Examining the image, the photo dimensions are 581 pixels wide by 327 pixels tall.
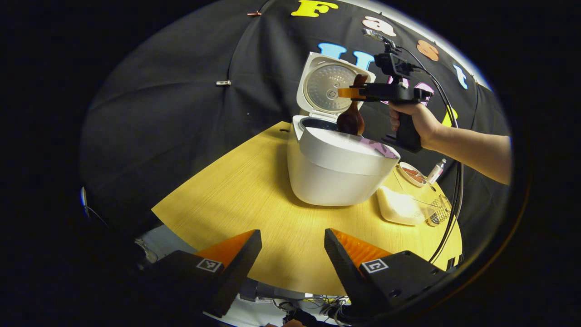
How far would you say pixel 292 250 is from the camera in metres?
0.22

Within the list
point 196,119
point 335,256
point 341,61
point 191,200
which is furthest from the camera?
point 196,119

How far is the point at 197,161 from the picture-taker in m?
0.75

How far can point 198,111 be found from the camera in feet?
1.98

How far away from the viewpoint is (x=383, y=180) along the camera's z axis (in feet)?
0.92

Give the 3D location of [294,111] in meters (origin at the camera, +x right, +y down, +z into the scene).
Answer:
(0.017, -0.362, 0.794)

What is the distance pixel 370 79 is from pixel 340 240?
1.702 ft

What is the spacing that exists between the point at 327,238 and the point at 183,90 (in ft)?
2.68

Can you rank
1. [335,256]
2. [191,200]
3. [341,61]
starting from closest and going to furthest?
[335,256] < [191,200] < [341,61]

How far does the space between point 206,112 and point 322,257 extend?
875mm

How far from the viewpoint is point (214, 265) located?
63 millimetres

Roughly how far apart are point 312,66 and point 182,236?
22.44 inches

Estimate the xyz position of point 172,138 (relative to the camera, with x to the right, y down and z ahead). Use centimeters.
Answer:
(-60.1, -16.2, 53.9)

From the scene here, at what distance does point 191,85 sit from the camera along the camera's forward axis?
0.48m

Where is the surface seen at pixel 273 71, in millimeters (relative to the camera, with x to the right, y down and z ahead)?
(-100, -621, 659)

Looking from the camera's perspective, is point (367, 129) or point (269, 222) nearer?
point (269, 222)

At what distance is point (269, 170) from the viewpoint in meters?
0.41

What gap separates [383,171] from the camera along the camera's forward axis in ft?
0.84

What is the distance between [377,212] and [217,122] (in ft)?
3.05

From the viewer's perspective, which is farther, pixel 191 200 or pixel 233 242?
pixel 191 200

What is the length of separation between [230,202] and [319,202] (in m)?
0.19

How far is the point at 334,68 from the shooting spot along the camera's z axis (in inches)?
13.30

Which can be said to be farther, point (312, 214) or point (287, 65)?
point (287, 65)
